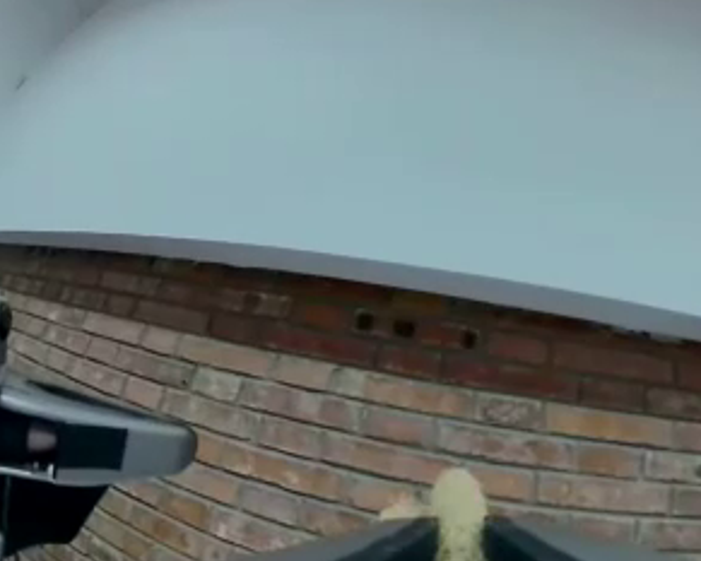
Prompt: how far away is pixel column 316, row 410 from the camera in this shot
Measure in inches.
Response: Approximately 24.3 in

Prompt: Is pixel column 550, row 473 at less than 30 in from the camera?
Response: Yep

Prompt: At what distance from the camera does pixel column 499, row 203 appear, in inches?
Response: Approximately 21.7 in

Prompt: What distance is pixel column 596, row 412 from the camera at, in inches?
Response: Approximately 18.8 in

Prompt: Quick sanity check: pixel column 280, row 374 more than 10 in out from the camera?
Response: Yep

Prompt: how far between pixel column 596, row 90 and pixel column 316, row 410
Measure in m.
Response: Approximately 0.860 m

